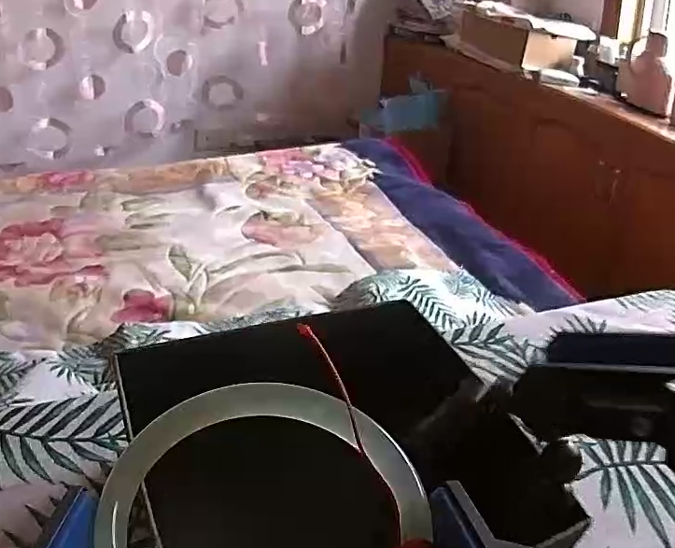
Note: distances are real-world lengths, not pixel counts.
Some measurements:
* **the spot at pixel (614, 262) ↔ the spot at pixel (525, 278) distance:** 582 mm
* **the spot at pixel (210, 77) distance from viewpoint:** 1900 mm
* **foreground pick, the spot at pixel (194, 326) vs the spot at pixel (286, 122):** the spot at pixel (194, 326)
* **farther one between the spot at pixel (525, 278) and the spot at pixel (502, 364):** the spot at pixel (525, 278)
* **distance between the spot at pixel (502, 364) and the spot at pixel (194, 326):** 530 mm
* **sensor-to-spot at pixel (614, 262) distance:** 1397 mm
